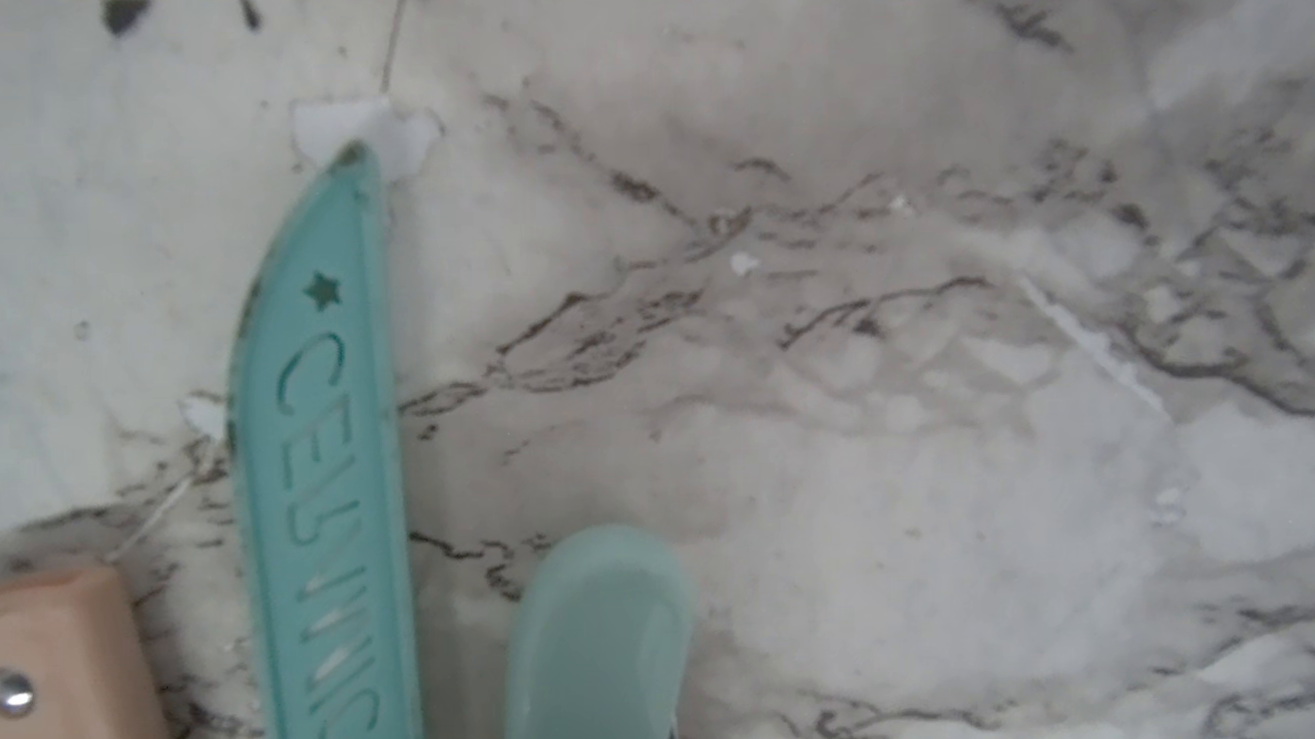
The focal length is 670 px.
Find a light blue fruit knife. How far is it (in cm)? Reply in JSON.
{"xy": [311, 377], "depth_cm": 7.8}
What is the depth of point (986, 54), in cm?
8.6
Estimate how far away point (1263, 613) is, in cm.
10.9
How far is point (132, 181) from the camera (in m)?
0.076
